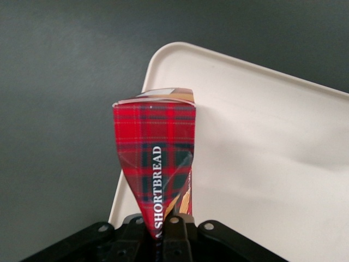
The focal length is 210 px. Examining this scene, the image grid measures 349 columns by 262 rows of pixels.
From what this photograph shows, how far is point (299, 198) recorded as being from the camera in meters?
0.277

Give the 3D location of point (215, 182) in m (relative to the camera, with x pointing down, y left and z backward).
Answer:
(0.062, -0.050, -0.271)

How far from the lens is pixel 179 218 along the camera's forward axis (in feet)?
0.385

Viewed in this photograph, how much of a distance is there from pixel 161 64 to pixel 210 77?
2.40 inches

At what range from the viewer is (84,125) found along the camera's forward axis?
0.260 meters

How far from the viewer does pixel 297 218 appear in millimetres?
281

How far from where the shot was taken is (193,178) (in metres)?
0.269

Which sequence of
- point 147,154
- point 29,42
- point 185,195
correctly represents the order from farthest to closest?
point 29,42 → point 185,195 → point 147,154

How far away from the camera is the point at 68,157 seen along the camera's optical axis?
26.5cm

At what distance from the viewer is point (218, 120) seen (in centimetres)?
26.2

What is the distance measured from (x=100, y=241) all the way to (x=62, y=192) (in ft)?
0.666

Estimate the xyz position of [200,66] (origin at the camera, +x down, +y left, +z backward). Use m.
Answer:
(-0.082, -0.029, -0.253)

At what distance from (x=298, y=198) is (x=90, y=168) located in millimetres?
274

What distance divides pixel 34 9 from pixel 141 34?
0.413 feet

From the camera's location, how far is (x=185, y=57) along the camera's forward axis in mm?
252

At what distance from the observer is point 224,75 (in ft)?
0.839

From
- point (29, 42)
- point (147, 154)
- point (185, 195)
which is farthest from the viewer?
point (29, 42)

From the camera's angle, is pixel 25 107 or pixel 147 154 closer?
pixel 147 154

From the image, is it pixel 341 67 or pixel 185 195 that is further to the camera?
pixel 341 67

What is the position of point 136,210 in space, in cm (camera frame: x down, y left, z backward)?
(10.0, 5.1, -27.5)

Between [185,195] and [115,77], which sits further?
[115,77]

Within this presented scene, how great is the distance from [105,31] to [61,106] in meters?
0.105

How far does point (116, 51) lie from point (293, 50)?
21.3 cm
